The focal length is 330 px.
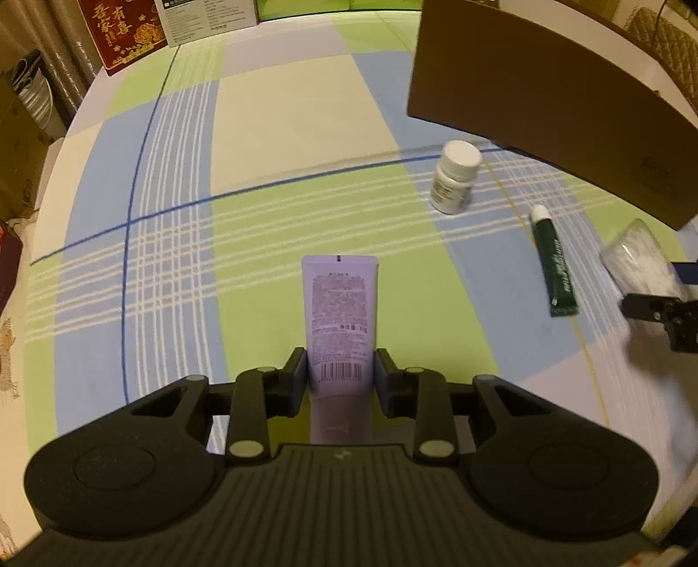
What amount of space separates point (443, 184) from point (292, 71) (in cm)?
21.0

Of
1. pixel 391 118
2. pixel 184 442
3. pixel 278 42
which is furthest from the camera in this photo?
pixel 278 42

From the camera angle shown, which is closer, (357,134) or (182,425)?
(182,425)

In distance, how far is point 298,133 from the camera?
0.24 m

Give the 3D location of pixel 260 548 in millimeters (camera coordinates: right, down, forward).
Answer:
(-12, 40, 35)

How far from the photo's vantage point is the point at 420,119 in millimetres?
250

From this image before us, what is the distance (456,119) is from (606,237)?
16.3 cm

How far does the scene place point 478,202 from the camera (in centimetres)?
21.7

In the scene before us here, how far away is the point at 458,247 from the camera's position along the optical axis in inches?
7.89

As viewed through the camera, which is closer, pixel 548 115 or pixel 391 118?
pixel 548 115

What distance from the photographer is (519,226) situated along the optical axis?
0.682 ft

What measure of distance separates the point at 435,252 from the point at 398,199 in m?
0.05

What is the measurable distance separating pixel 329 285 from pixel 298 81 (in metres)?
0.25

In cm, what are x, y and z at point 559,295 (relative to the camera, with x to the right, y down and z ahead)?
(14.0, 1.2, 17.6)

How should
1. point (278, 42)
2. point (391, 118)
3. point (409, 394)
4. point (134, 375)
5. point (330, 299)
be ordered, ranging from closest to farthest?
point (409, 394) < point (330, 299) < point (134, 375) < point (391, 118) < point (278, 42)

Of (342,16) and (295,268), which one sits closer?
(295,268)

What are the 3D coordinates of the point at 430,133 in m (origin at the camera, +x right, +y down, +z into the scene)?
(0.073, -0.119, 0.244)

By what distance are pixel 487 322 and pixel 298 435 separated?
124 millimetres

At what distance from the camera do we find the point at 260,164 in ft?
0.75

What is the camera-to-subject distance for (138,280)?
190mm

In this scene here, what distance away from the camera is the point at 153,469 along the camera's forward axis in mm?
48

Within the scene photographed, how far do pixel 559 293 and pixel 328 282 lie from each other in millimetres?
154

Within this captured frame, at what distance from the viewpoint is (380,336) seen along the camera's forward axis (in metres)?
0.18
